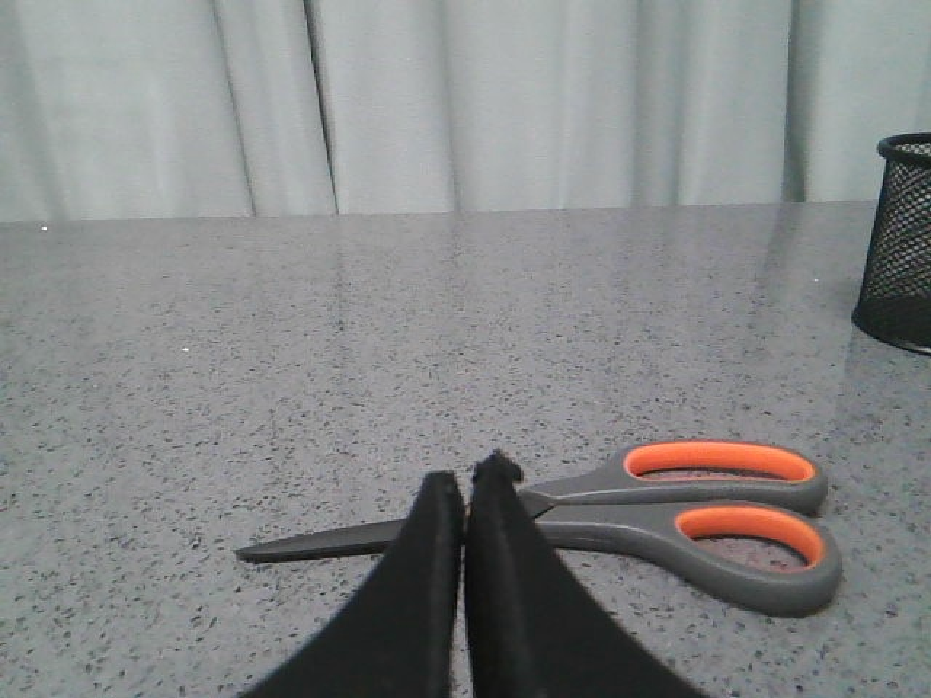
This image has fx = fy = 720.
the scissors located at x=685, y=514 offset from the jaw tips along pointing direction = 10 centimeters
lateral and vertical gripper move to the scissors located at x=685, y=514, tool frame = 7 centimeters to the right, then 7 centimeters down
